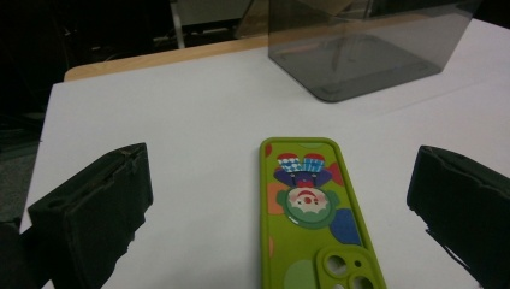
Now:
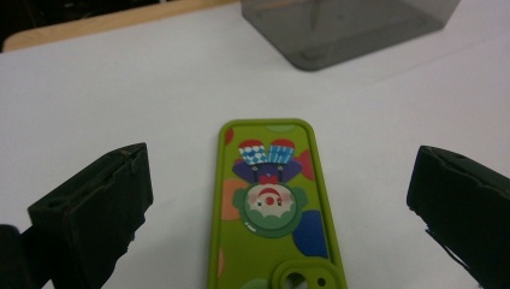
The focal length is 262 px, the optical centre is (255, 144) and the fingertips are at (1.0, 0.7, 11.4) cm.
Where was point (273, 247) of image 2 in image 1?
[314, 236]
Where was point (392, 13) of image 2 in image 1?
[398, 59]
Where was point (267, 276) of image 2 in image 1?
[311, 258]
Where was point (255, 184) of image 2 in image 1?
[294, 187]
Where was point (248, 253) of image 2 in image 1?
[293, 240]
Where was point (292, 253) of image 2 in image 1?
[331, 241]
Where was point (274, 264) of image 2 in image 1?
[316, 249]
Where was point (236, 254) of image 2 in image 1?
[283, 241]
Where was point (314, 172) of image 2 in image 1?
[343, 179]
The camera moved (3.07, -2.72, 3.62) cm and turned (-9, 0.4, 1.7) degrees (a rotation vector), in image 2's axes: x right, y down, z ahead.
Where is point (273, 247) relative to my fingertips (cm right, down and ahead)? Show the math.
In image 1: (314, 236)
Lens distortion: small
With the camera's turn undone = (314, 236) rotated by (9, -0.4, -1.7) degrees = (312, 190)
Parallax in y = 190 - 247 = -57 px
Pixels from centre = 190 - 144 = 46 px
Depth = (focal length · move down - pixels from centre · move ahead) / parallax = (262 · (-2.72) - 46 · 3.62) / (-57) = (-712.64 - 166.52) / (-57) = -879.16 / (-57) = 15.4 cm
Right of the camera = (x - centre x) · depth / focal length = (273 - 255) · 15.4 / 262 = 1.1 cm
Down from the camera = (y - centre y) · depth / focal length = (247 - 144) · 15.4 / 262 = 6.1 cm
From the fingertips = (right, down, depth) - fingertips = (1.1, 6.1, 15.4) - (1.0, 0.7, 11.4) = (0.1, 5.4, 4.0) cm
Between the fingers? no
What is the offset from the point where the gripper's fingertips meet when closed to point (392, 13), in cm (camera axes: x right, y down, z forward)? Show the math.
In image 1: (398, 59)
Lens distortion: small
With the camera's turn undone = (398, 59) rotated by (9, -0.4, -1.7) degrees = (402, 6)
Parallax in x = 402 - 392 = 10 px
Pixels from centre = 402 - 255 = 147 px
Depth = (focal length · move right - pixels from centre · move ahead) / parallax = (262 · 3.07 - 147 · 3.62) / 10 = (804.34 - 532.14) / 10 = 272.2 / 10 = 27.2 cm
Right of the camera ≈ 14.4 cm
Down from the camera ≈ -13.7 cm
From the fingertips = (right, down, depth) - fingertips = (14.4, -13.7, 27.2) - (1.0, 0.7, 11.4) = (13.4, -14.4, 15.8) cm
Between the fingers? no
